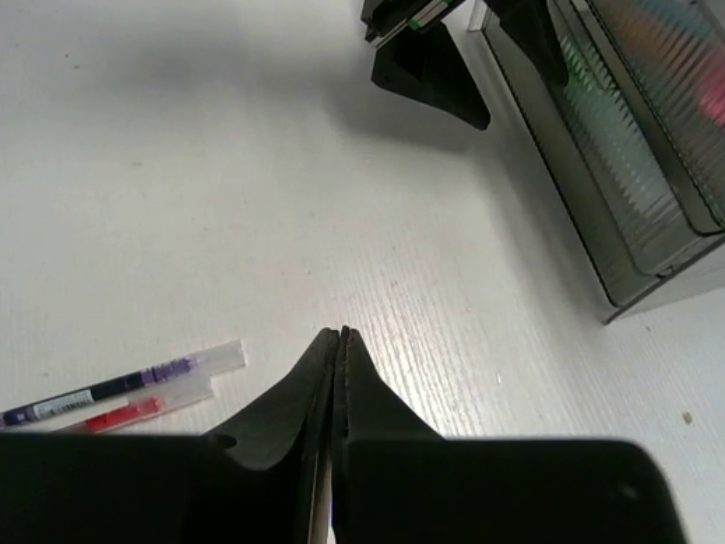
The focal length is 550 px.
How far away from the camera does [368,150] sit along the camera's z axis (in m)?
0.380

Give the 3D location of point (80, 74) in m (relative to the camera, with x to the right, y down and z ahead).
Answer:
(-0.204, -0.142, 0.394)

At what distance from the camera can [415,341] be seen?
1.064ft

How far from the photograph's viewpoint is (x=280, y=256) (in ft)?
1.123

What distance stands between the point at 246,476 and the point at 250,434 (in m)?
0.038

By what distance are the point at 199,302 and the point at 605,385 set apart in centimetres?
24.6

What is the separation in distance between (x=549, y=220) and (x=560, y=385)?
0.111 metres

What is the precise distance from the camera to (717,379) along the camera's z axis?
32.5cm

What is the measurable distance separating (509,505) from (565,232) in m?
0.355

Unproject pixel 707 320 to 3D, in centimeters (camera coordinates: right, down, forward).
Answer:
(21.7, 3.1, 34.0)

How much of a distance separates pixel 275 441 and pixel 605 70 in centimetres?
28.5

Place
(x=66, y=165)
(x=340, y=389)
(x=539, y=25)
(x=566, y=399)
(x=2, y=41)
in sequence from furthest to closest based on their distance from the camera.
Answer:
(x=2, y=41) > (x=66, y=165) > (x=566, y=399) > (x=539, y=25) > (x=340, y=389)

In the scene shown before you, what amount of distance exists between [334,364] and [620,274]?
0.861ft

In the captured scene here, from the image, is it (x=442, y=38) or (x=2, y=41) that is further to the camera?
(x=2, y=41)

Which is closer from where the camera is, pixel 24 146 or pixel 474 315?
pixel 474 315

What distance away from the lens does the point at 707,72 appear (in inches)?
9.02

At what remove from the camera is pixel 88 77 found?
15.48 inches

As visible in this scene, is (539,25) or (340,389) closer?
(340,389)

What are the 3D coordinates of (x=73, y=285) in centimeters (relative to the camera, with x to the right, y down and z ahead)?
(-17.4, 0.8, 32.7)

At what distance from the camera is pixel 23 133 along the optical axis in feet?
1.216

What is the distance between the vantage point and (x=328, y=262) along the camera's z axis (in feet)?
1.125

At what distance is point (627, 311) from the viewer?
0.329 metres

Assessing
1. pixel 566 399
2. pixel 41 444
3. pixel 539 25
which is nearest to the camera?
pixel 41 444
